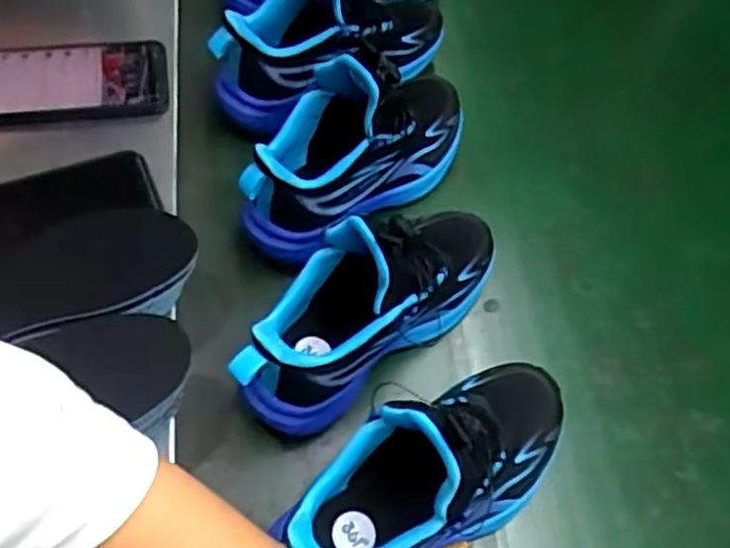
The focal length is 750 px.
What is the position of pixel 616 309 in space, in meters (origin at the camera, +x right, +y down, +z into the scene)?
(0.202, 0.028, 0.612)

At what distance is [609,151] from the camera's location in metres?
0.71

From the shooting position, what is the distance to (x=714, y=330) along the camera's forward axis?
614 mm

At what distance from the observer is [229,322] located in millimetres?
574

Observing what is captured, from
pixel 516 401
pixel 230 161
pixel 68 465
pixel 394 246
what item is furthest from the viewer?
pixel 230 161

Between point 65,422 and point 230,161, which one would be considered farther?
point 230,161

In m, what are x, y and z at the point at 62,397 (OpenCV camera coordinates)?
(-0.102, 0.042, 0.252)

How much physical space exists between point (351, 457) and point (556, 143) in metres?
0.40

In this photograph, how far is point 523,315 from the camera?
1.972 ft

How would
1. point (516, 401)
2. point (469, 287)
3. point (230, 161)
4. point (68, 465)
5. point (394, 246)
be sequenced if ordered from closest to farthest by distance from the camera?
point (68, 465)
point (394, 246)
point (516, 401)
point (469, 287)
point (230, 161)

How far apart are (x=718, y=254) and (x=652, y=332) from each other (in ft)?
0.37

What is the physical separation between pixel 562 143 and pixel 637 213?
94mm

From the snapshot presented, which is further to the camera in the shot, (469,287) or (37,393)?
(469,287)

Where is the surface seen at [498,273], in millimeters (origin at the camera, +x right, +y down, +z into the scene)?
(108, -1, 614)

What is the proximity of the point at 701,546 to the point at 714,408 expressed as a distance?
0.11 metres

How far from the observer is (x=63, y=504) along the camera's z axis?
238 millimetres

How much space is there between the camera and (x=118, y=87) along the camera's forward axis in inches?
24.98

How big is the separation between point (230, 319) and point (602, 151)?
0.38 meters

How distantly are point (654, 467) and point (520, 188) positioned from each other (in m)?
0.26

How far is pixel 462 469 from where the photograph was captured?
0.40 metres

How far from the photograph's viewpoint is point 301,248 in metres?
0.58

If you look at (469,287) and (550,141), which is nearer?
(469,287)

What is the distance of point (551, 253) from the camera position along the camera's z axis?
63.7 centimetres
